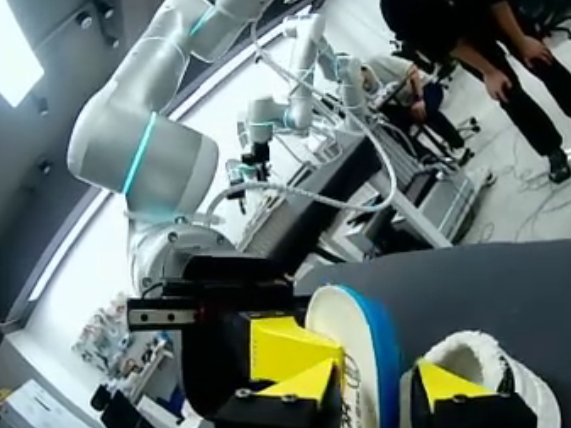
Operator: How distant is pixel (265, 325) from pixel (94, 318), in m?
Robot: 4.98m
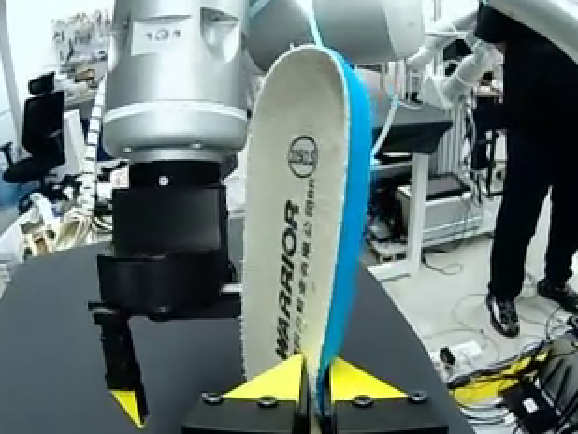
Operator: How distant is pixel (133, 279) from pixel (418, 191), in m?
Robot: 1.57m
